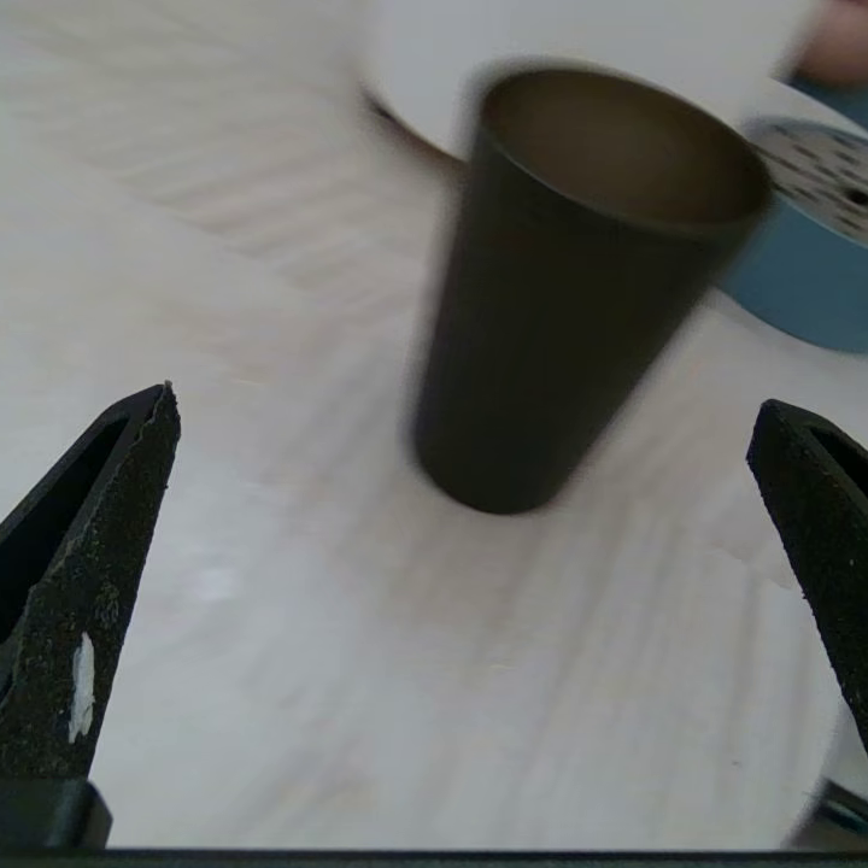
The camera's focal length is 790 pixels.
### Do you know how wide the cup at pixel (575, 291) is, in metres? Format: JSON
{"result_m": 0.065}

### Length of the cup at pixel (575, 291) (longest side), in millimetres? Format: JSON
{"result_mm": 129}

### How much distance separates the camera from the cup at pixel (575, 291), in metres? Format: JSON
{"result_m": 0.190}

